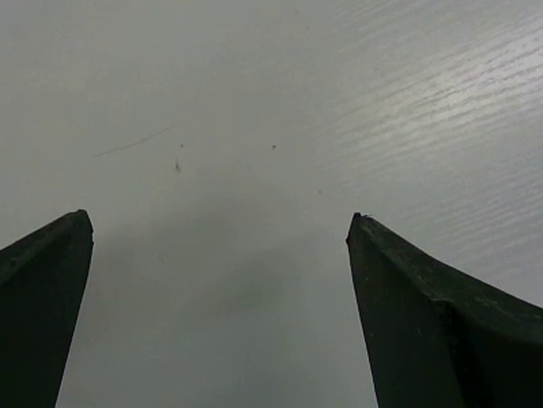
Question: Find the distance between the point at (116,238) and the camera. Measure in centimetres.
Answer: 22.4 cm.

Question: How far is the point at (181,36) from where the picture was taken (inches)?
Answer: 8.6 in.

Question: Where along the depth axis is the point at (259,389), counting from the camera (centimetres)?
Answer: 22.1 cm.

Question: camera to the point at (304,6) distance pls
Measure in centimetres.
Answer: 21.3 cm.

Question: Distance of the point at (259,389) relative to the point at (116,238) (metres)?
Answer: 0.085 m.

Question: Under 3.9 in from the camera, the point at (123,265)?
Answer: No.

